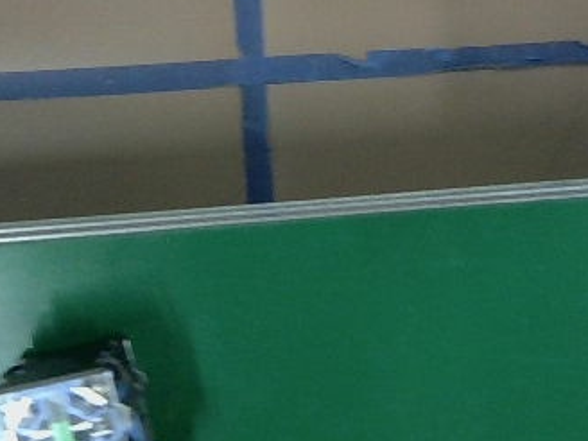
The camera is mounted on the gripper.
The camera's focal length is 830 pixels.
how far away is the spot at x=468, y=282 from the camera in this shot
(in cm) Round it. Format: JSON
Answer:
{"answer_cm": 25}
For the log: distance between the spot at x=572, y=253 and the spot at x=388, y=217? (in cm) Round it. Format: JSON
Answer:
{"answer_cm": 6}
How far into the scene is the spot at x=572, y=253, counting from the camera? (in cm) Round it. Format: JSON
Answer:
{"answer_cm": 25}
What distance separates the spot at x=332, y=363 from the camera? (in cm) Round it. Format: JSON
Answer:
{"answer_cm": 25}
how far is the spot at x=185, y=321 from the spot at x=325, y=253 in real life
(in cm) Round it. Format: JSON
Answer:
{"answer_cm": 5}
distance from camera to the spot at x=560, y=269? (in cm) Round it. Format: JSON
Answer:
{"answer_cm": 25}
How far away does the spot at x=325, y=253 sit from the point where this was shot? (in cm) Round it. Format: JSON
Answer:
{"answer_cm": 24}
